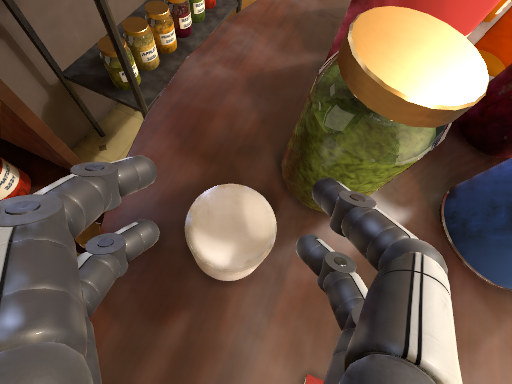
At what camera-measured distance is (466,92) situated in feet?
0.355

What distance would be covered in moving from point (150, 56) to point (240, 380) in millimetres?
853

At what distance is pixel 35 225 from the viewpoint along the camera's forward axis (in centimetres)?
6.2

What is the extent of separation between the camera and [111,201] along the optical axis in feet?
0.331

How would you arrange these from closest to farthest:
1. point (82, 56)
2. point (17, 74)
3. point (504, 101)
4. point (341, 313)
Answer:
point (341, 313) → point (504, 101) → point (17, 74) → point (82, 56)

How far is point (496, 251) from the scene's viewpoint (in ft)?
0.598

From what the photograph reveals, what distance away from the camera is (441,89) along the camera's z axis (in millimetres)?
107

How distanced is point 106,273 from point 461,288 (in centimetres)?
25.4

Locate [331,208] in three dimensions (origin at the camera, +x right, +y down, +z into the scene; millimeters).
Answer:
(35, 8, 113)

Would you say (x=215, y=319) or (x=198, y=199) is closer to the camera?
(x=198, y=199)

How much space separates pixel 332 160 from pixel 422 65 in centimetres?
6.0

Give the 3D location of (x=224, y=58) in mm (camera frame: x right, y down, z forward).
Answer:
(-35, -148, 274)

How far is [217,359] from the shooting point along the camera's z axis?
16.0cm

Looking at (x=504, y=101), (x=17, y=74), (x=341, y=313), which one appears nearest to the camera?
(x=341, y=313)

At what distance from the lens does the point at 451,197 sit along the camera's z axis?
223 millimetres

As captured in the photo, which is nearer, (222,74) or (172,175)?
(172,175)

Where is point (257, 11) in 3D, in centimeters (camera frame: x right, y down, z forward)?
(0.2, -23.1, 31.6)

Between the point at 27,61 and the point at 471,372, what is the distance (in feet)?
3.519

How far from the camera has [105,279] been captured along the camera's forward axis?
10.1 centimetres

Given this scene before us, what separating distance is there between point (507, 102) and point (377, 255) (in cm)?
25.9

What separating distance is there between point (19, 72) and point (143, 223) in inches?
34.99

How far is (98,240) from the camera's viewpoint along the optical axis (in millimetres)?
115

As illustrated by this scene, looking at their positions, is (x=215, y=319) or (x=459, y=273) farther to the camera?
(x=459, y=273)
